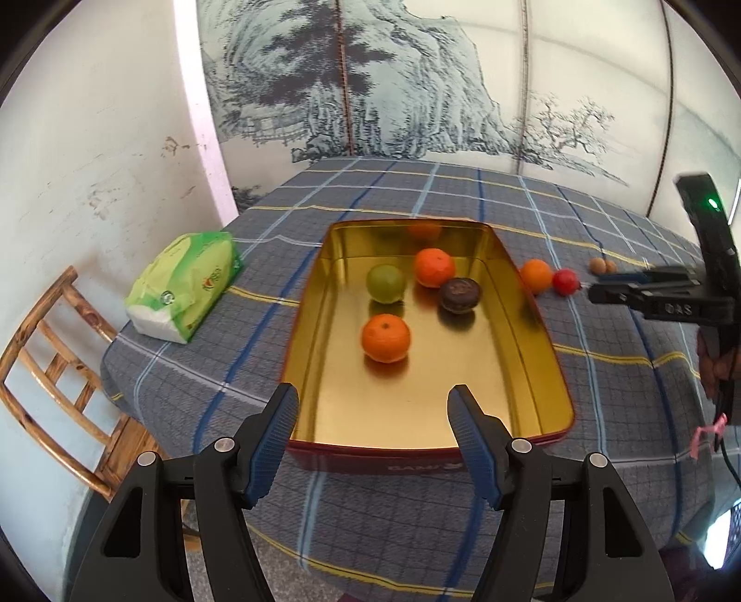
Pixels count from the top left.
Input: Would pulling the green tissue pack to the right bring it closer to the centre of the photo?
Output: Yes.
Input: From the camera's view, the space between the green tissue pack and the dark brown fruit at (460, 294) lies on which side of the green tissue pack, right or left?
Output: Right.
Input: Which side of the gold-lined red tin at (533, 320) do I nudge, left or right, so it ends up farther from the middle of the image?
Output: Left.
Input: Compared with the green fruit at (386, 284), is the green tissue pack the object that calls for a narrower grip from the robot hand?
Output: No.
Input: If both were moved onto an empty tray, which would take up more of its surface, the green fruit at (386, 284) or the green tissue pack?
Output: The green tissue pack.
